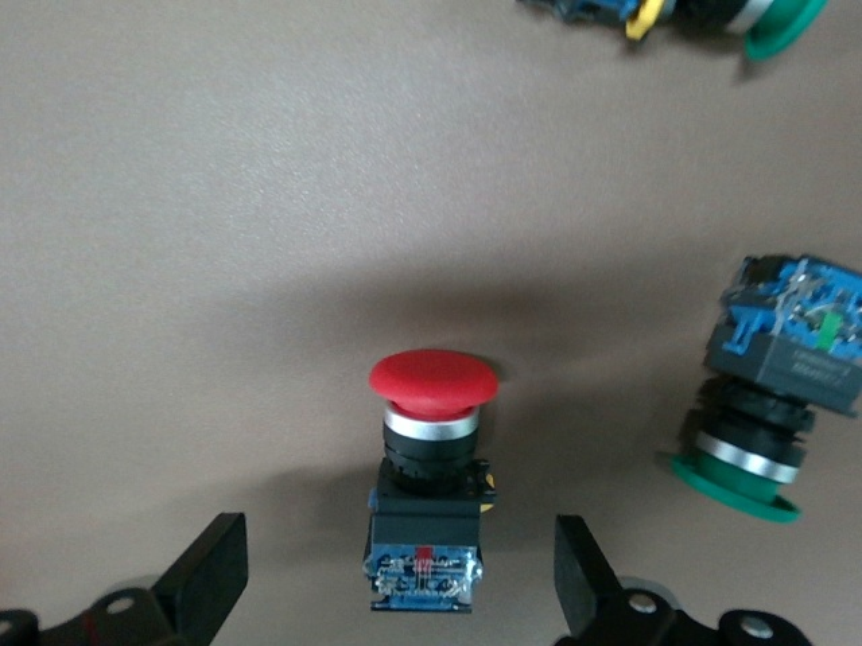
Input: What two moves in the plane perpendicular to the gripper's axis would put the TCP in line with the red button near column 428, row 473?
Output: 0.9 cm to the right, 2.1 cm up
